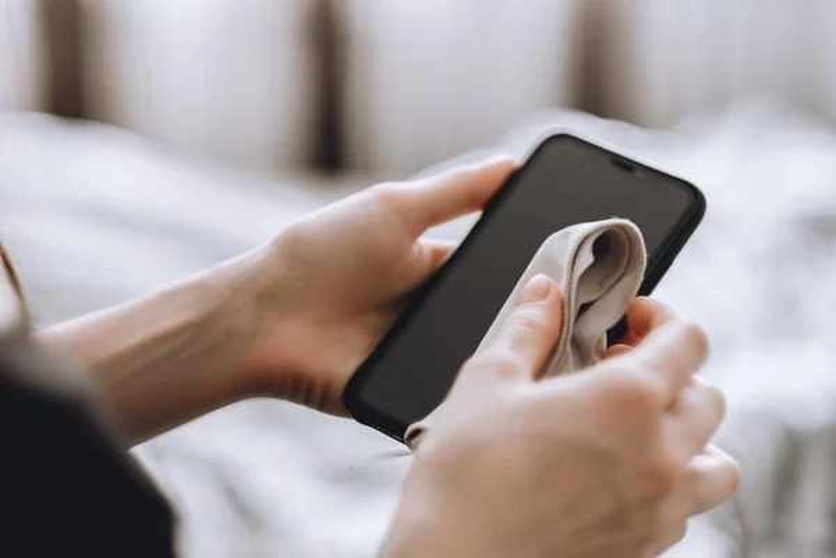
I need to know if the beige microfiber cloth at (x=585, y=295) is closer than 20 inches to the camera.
No.
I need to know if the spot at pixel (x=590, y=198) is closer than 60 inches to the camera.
Yes.
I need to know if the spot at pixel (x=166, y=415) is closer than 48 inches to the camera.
Yes.
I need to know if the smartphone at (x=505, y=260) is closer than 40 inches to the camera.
Yes.
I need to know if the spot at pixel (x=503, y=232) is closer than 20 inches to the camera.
No.
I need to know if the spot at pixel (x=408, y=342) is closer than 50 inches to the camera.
Yes.
